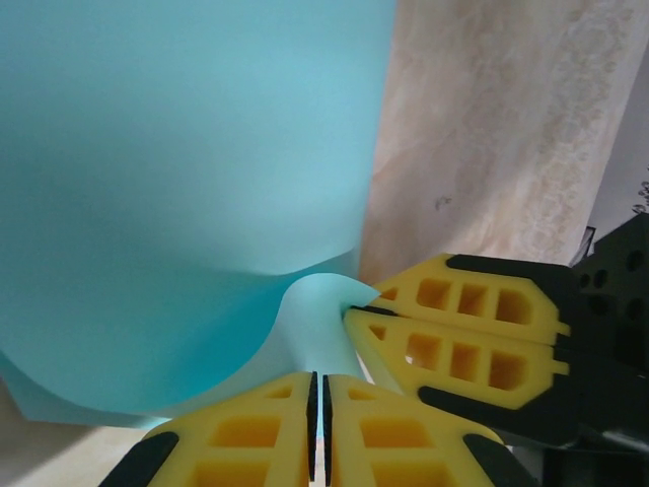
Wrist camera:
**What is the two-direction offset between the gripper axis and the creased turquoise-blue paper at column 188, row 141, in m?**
0.027 metres left, 0.056 metres up

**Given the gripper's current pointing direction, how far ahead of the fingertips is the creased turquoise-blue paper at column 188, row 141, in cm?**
1.2 centimetres

